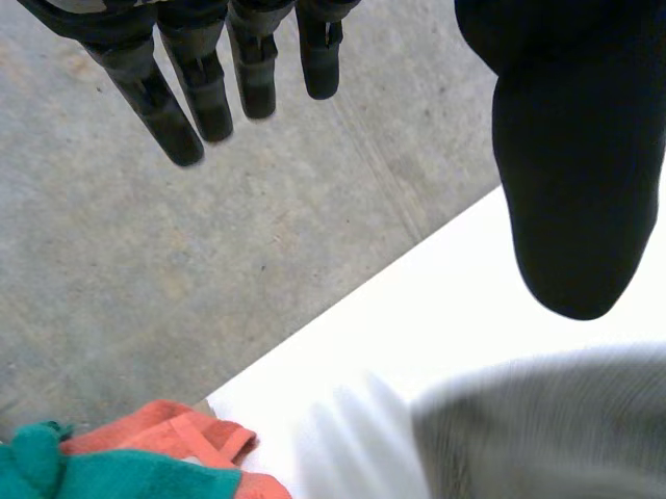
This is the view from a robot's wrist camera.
the point at <427, 478> vs the point at <10, 318>, which is further away -> point at <10, 318>
Give me the depth of the point at <483, 209>. Report lengths in centimeters. Number only. -> 58.5
Quick one: the point at <316, 461> or the point at <221, 408>, which is farther out from the camera? -> point at <221, 408>
I want to know how far the point at <10, 318> is from the point at <427, 478>. Report lengths in centimeters. Number only. -> 47.6
Camera-to-point at <20, 450> range in centimeters? Number only. -> 30.2
Let me know whether the point at <271, 456> is farther from the camera than 20 centimetres. -> yes
How far does the point at <20, 450> sit from the point at <271, 456> in centimeters? Number only. -> 18.8
Between the point at <483, 209> and the point at <221, 408>, how far is it in centimeters? Number only. -> 43.9
